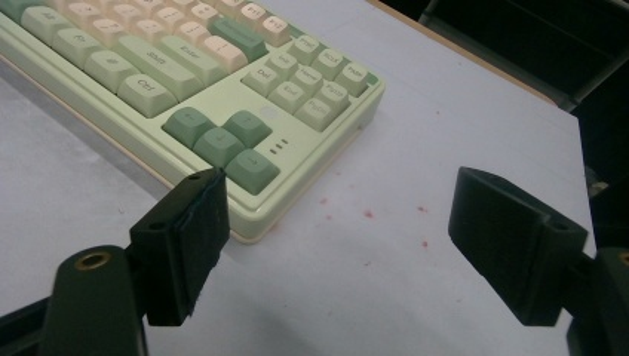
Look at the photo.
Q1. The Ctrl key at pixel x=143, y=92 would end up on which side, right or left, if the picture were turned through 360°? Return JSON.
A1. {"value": "left"}

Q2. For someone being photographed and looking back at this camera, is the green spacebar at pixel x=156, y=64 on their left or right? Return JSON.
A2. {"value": "right"}

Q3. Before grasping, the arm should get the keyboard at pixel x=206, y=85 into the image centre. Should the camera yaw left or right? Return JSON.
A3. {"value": "left"}

